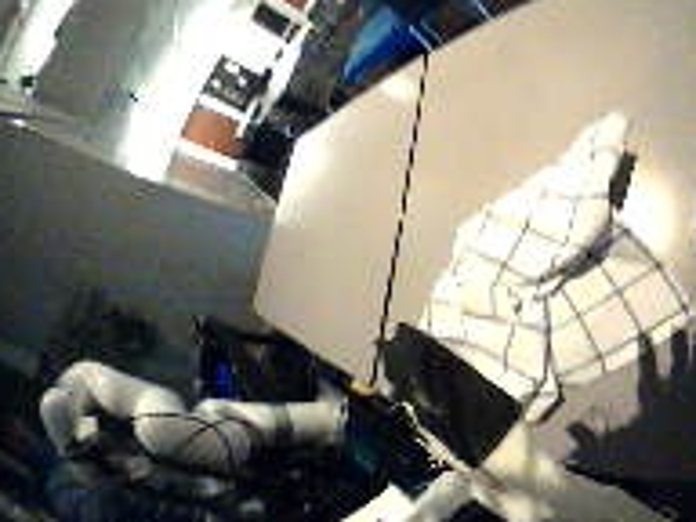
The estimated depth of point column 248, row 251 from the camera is 216.9 cm.
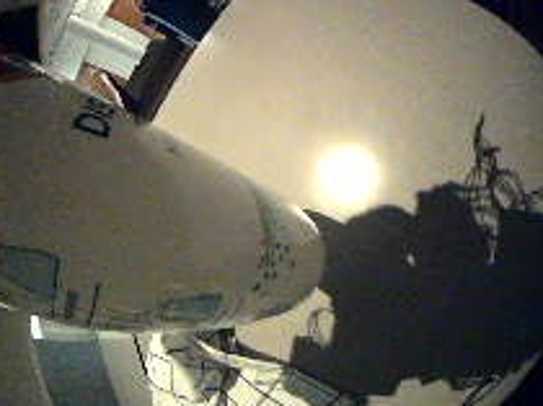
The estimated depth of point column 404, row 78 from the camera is 12.8 cm.
